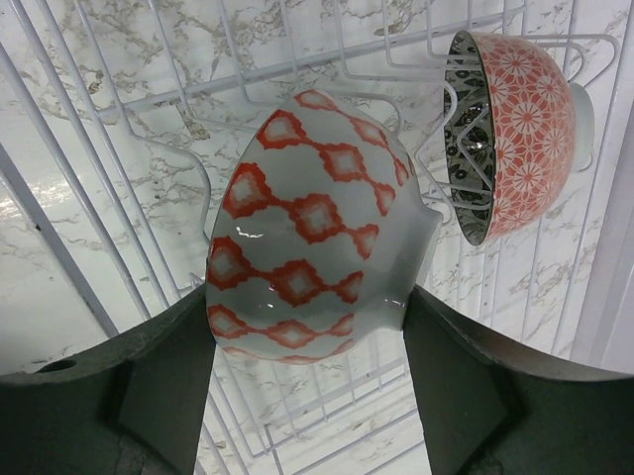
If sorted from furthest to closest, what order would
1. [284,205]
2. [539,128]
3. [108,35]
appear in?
[108,35]
[539,128]
[284,205]

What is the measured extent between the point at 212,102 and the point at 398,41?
12.7 centimetres

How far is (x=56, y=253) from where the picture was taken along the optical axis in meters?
0.223

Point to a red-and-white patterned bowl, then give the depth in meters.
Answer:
[515,128], 0.164 meters

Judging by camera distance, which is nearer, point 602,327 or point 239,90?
point 239,90

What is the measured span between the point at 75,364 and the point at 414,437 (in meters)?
0.495

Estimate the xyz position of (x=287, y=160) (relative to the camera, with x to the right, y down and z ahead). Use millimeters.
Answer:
(-8, -24, 119)

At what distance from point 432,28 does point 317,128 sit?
184mm

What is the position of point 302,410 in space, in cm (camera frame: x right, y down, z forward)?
(-1.2, 16.5, 37.1)

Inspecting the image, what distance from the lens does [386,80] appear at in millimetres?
259

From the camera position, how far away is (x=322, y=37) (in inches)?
9.07

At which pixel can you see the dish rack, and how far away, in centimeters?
(90, 147), 20.7 centimeters

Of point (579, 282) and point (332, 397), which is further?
point (579, 282)

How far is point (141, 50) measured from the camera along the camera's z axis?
0.197 metres

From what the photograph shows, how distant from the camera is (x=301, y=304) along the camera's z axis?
12.1 cm

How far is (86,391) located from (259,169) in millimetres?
75

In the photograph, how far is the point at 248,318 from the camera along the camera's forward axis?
12.4cm

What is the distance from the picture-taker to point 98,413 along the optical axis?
0.065 meters

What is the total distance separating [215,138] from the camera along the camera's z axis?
23.1cm
